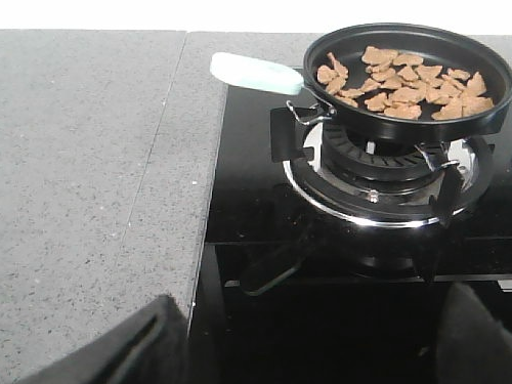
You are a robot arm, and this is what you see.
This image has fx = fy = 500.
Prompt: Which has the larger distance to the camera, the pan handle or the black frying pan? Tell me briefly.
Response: I think the black frying pan.

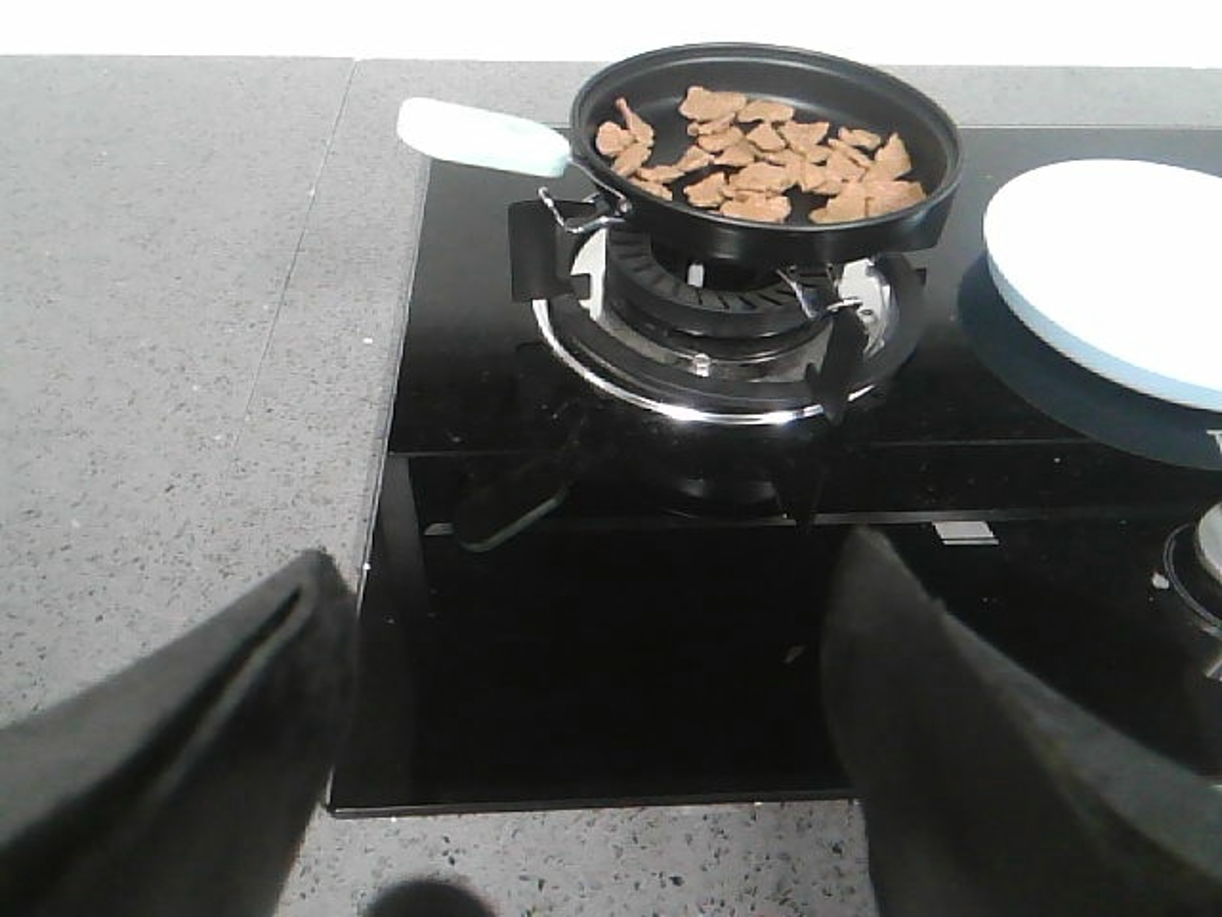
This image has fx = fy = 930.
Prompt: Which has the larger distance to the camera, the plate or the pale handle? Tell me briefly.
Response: I think the plate.

